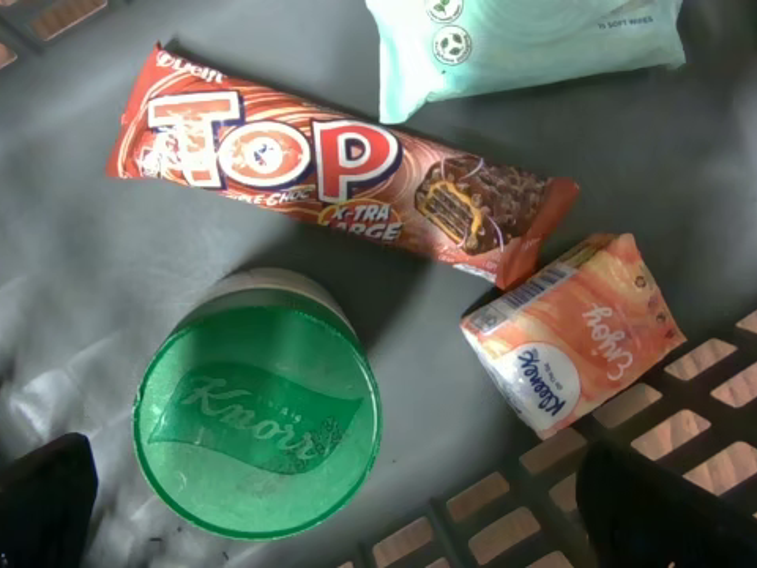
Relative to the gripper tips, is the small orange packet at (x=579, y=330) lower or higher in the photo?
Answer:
higher
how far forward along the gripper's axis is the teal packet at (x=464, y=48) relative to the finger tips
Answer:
0.136 metres
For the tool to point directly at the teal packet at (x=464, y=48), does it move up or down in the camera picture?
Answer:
up
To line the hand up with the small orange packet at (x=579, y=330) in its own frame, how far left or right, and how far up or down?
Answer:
0.096 metres to the right; 0.030 metres down
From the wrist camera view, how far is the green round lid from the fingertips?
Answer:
0.044 metres
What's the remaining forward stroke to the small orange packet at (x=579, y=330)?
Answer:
0.099 metres
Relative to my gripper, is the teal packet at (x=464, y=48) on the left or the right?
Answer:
right
